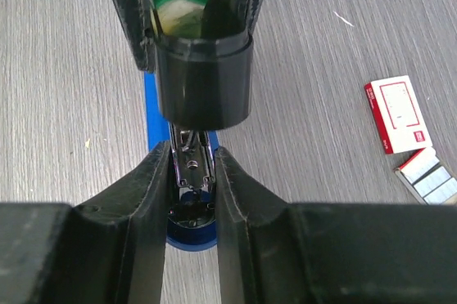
jaw tip to the raised cover at pixel <203, 85> distance: 2.9in
jaw tip to the bare metal magazine at pixel <195, 151> distance: 0.8in
jaw tip to the staples at pixel <430, 177> distance: 9.9in
